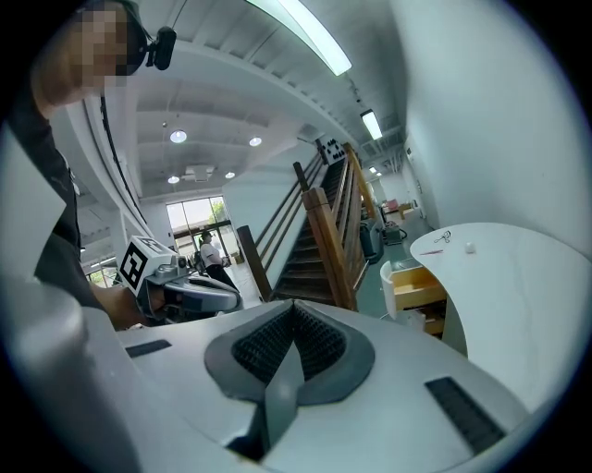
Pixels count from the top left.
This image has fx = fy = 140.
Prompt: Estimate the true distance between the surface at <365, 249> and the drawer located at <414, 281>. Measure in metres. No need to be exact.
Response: 1.6 metres

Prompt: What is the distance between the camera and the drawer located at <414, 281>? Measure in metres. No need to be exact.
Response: 0.7 metres

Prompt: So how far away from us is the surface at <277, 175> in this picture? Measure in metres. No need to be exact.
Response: 3.1 metres

